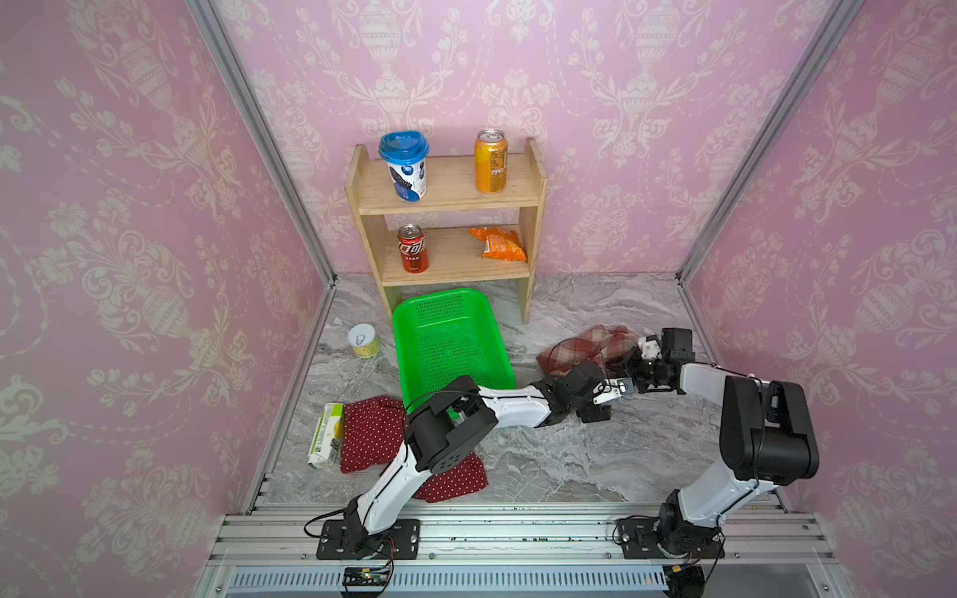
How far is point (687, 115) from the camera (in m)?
0.863
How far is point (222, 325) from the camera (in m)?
0.780
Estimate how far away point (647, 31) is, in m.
0.739
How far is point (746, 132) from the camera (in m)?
0.893
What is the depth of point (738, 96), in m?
0.829
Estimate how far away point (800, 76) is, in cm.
77.2
